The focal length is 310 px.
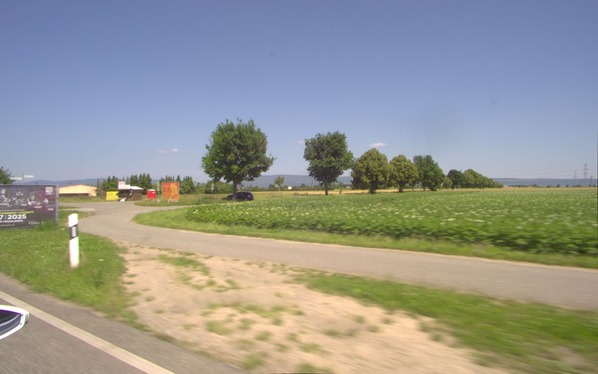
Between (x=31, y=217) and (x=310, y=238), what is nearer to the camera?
(x=310, y=238)

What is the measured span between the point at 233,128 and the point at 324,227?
33156 mm

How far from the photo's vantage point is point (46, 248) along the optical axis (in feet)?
26.9

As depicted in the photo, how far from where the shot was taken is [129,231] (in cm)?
1331

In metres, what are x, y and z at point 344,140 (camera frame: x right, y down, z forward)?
(8.61, -9.70, 58.71)

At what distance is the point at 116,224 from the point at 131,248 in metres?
8.88

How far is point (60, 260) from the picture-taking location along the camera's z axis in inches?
235

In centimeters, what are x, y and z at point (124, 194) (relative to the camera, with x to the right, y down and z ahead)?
(-3173, 32, 5559)

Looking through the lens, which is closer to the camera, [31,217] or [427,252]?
[427,252]

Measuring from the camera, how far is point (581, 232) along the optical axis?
7.98m

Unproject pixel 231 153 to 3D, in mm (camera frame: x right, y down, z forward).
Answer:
(-9052, -5050, 41021)

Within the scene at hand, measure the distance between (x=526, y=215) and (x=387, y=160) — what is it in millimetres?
66679

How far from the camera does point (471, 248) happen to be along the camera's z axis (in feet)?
26.6

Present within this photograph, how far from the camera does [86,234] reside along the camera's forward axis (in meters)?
11.5

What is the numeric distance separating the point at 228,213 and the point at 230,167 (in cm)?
2603

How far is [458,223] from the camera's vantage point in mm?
9869

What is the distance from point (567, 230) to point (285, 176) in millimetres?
50014

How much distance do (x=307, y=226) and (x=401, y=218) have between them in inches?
147

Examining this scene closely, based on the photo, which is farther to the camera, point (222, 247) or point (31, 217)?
point (31, 217)

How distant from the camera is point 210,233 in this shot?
12.3 metres

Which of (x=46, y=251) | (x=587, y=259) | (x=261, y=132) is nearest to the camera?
(x=587, y=259)

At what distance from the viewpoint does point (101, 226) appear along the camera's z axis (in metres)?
15.5

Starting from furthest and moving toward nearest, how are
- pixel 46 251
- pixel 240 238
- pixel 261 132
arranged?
pixel 261 132, pixel 240 238, pixel 46 251
